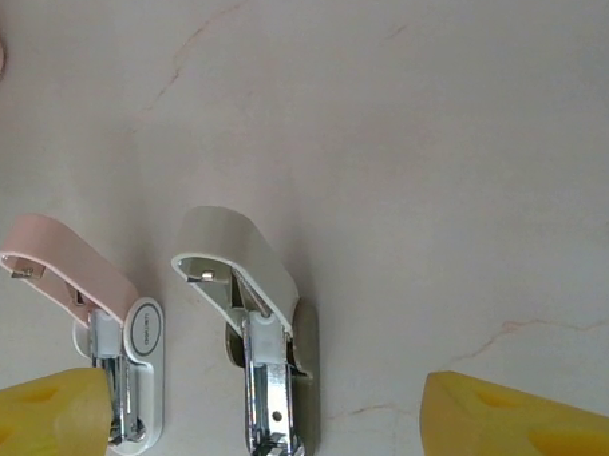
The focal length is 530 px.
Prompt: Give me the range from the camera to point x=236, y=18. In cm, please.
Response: 21.5

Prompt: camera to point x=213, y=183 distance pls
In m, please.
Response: 0.215

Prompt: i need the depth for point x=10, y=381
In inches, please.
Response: 9.5

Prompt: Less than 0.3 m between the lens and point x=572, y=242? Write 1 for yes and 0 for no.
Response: 1

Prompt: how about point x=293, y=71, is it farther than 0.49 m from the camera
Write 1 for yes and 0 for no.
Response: 0

